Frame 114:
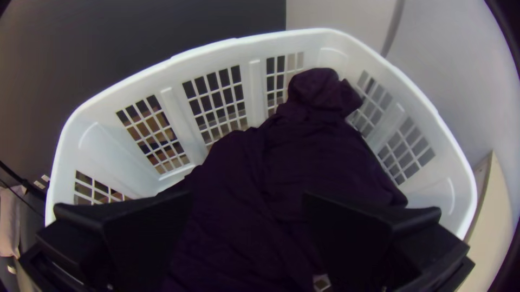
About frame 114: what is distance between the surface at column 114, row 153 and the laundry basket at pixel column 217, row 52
251 millimetres.

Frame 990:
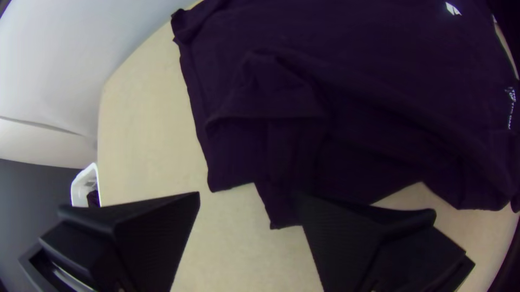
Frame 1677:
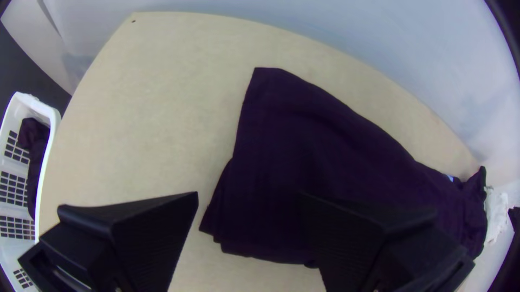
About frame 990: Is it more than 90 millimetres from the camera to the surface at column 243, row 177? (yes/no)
Yes.

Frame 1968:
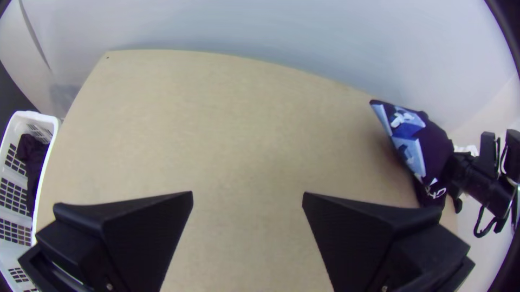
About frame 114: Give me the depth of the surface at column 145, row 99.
253 millimetres.

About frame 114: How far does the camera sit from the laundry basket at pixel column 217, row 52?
249 millimetres.

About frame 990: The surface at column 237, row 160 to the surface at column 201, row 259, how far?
133 millimetres.

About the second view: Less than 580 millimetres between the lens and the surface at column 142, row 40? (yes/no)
Yes.

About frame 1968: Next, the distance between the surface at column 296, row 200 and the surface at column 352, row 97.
288 millimetres.

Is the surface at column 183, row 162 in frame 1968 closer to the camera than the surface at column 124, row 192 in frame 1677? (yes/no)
No.

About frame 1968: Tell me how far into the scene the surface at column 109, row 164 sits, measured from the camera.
236 millimetres.

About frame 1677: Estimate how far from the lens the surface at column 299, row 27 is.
228 millimetres.

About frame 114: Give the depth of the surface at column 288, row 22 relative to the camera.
762 millimetres.

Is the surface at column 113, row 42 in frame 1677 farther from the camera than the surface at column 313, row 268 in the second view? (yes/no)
Yes.

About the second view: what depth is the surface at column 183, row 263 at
205 millimetres.

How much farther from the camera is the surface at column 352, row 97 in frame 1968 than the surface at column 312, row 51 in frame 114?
72 millimetres.

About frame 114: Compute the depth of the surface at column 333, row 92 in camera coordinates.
309 millimetres.

